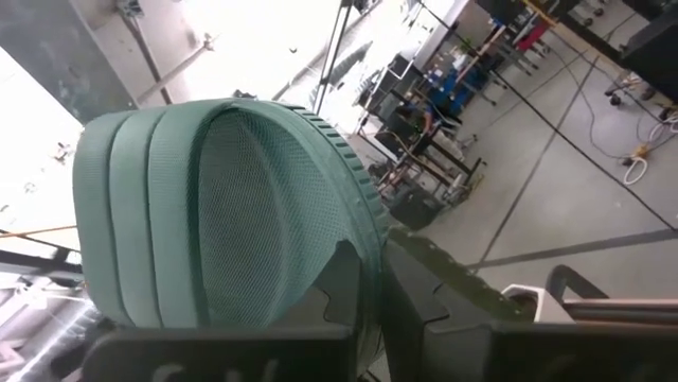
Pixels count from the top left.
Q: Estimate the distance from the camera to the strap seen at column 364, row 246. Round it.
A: Approximately 0.10 meters.
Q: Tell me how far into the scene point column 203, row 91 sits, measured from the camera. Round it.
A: That's 3.56 meters.
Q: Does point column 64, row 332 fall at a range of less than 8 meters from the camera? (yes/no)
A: yes
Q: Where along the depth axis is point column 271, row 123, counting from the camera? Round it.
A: Looks like 0.12 meters.
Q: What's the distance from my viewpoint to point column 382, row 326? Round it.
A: It's roughly 0.09 meters from the lens.
